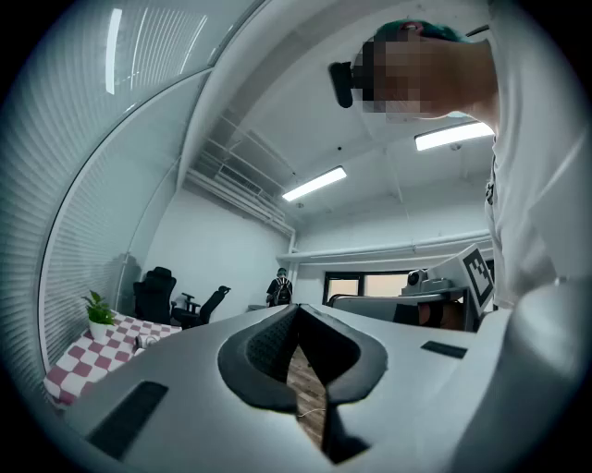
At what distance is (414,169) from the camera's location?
201.6cm

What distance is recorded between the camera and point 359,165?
7.561 ft

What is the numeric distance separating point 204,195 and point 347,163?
3030 millimetres

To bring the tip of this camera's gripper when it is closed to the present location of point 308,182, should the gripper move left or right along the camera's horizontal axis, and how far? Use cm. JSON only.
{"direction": "right", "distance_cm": 17.7}

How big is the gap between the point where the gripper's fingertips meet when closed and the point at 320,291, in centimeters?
355.3

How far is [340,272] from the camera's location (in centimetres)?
330.3

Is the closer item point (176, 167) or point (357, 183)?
point (176, 167)

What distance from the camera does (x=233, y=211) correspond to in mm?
3183

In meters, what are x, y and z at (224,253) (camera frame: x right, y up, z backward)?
(-1.623, -0.392, -2.882)

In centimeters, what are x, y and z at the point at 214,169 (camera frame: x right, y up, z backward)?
(-172.3, 138.7, -248.0)

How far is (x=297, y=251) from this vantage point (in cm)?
390.5

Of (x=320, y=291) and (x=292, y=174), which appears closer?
(x=292, y=174)

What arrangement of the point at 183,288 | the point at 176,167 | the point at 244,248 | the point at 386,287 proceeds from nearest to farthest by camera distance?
the point at 176,167, the point at 183,288, the point at 386,287, the point at 244,248

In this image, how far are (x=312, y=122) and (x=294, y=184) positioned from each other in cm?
146.7

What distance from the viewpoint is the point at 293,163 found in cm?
263.9

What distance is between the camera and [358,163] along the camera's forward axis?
2270 mm

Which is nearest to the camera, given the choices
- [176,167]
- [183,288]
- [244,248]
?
[176,167]

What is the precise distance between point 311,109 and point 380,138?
1158 mm

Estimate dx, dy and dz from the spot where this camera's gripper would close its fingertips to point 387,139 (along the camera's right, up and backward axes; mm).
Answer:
(1363, 1525, -1543)

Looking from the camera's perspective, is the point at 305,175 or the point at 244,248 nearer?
the point at 305,175

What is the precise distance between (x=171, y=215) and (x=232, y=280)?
187.3cm

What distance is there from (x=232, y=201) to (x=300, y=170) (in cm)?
160.9

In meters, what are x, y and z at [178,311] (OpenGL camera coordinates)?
(-1.996, -1.285, -1.755)

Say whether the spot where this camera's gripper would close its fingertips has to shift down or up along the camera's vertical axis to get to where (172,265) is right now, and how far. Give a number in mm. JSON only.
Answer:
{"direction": "down", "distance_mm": 498}

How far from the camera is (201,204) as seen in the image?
262.6 centimetres

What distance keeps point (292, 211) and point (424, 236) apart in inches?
125.17

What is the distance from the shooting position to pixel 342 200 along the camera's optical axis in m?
3.271
